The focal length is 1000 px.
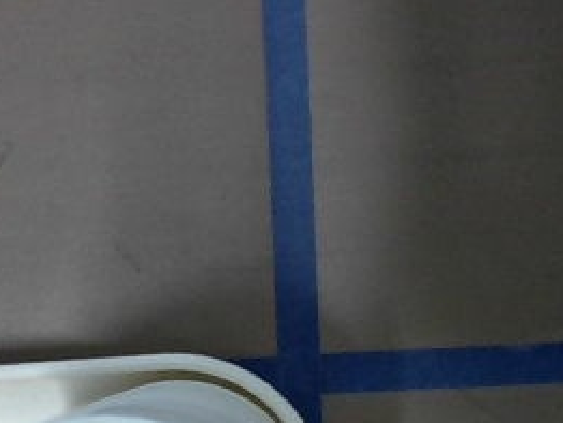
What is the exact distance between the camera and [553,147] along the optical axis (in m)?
0.230

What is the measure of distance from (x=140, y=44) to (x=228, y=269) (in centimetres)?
5.5

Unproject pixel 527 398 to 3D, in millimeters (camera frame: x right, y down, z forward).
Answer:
(58, 44, 232)

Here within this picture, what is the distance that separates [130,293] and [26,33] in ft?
0.209

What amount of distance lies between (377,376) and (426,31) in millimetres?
80

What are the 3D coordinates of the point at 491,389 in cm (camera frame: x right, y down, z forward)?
(5.0, 4.2, 23.2)

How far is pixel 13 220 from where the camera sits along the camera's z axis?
9.25 inches

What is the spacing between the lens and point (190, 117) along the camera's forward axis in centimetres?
23.3

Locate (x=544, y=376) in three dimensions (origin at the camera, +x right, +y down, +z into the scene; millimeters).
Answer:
(62, 39, 232)

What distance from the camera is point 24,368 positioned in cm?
23.1

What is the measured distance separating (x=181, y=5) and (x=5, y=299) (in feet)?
0.262

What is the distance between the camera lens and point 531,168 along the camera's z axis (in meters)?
0.230

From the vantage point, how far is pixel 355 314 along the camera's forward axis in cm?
23.3

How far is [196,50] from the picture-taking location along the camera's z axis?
0.762ft

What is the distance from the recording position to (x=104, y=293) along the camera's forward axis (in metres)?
0.235

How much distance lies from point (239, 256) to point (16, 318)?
55 millimetres

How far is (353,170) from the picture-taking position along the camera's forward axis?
0.760 feet

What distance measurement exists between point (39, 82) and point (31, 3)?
0.018 meters
